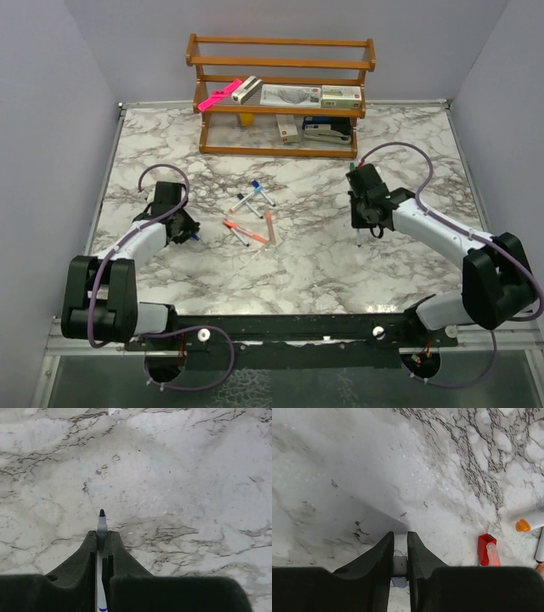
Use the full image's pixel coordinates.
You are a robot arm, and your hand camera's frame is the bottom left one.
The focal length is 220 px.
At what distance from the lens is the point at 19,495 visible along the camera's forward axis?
18.0cm

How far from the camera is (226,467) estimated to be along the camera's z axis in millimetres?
193

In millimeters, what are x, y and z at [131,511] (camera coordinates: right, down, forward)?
(-4, 1, 196)

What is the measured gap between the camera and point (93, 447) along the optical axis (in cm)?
17.5

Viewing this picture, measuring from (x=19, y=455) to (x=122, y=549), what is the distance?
12.4 centimetres

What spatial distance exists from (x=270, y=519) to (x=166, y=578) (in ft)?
0.708

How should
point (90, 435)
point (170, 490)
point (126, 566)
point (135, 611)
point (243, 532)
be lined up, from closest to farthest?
point (135, 611), point (126, 566), point (90, 435), point (170, 490), point (243, 532)

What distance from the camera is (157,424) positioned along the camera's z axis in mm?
175

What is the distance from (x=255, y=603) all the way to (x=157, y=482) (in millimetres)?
175

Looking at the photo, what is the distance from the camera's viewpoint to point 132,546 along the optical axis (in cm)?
20.8

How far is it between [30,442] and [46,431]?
0.051 ft

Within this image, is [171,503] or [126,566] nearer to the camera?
[126,566]

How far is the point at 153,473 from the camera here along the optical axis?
0.187 m

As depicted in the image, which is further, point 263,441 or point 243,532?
point 243,532

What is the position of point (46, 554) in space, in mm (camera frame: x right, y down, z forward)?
(-84, 42, 201)

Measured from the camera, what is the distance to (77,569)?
8.1cm

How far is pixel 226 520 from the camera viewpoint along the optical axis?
0.690ft
